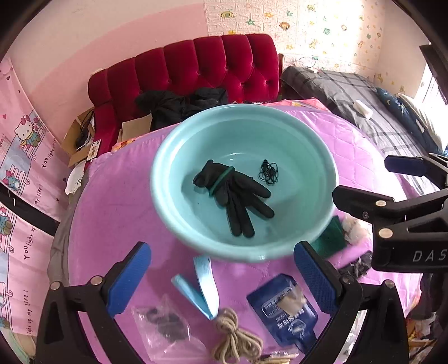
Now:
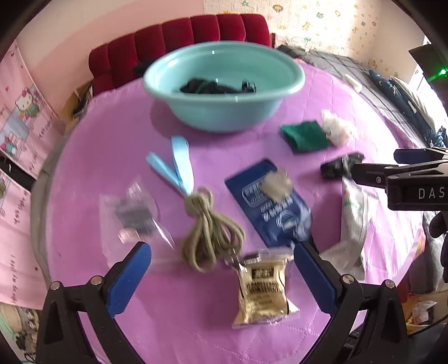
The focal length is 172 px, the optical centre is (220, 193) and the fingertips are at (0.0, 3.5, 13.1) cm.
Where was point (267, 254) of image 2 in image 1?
[277, 355]
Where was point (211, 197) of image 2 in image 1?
[236, 318]
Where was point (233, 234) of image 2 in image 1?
[253, 346]
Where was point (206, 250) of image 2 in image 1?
[232, 354]
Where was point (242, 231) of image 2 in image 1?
[260, 343]
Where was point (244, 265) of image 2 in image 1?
[260, 362]
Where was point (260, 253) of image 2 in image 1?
[272, 354]
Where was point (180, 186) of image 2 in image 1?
[206, 310]
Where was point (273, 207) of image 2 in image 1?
[286, 317]
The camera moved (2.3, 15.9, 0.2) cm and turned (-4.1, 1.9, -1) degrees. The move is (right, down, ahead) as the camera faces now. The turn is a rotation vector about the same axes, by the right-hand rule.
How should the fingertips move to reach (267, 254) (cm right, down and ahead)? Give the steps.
Same point in image 1: (277, 355)
Lens distortion: too large to triangulate
Estimated depth ≈ 17.2 cm
Right of the camera ≈ 5.0 cm
Down from the camera ≈ 6.6 cm
From the fingertips = (right, down, depth) − fingertips = (5.0, 6.6, 17.2) − (0.0, 3.5, 13.1) = (5.0, 3.1, 4.1) cm
If I closed now, would that point be between the fingertips? no
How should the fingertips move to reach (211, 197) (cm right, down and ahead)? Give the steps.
Same point in image 1: (236, 318)
Lens distortion: too large to triangulate
Estimated depth ≈ 20.6 cm
Right of the camera = (x − centre x) × depth ÷ focal length = (211 − 220) × 20.6 ÷ 172 = -1.1 cm
Down from the camera = (y − centre y) × depth ÷ focal length = (197 − 193) × 20.6 ÷ 172 = 0.5 cm
From the fingertips = (right, down, depth) − fingertips = (-1.1, 0.5, 20.6) − (0.0, 3.5, 13.1) = (-1.1, -3.0, 7.5) cm
If I closed now, would that point be between the fingertips? no
